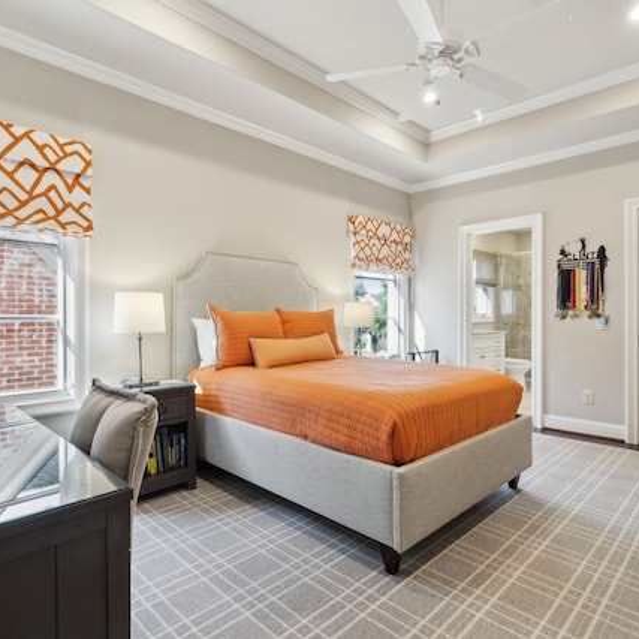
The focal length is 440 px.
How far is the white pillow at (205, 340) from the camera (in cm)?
334.0
